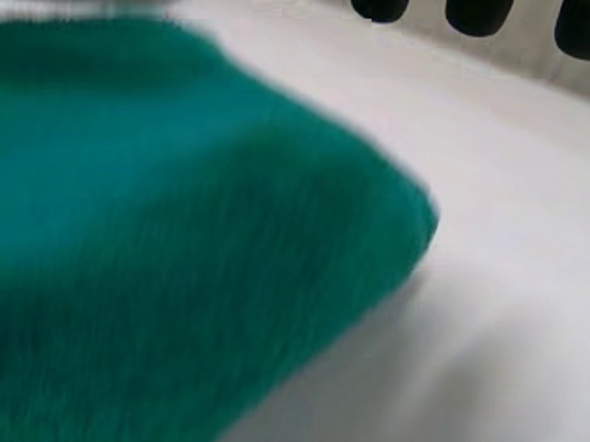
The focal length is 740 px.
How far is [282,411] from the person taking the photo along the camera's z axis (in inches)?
7.46

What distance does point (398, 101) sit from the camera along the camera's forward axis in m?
0.480

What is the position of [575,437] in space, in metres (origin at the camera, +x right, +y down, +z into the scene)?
(0.081, 0.063, 0.213)

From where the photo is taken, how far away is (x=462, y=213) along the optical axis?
1.117ft

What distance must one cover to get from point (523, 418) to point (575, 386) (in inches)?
1.25

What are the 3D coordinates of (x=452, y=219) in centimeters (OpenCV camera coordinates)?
(6.9, 0.0, 33.1)

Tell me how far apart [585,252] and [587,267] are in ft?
0.052

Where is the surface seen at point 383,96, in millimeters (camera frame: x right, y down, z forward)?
(56, -79, 485)

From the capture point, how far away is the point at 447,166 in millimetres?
391

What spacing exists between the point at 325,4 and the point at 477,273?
50.2 centimetres

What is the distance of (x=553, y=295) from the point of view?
0.289 m

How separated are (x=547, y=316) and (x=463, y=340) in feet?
0.152

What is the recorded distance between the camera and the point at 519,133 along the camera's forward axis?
48.7cm

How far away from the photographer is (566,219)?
0.365 metres

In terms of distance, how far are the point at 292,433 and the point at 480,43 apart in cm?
55.5

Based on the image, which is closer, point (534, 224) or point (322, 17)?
point (534, 224)

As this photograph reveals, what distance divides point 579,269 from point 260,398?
183mm

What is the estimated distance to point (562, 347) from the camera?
25.6cm

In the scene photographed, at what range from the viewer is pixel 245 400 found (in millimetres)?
184
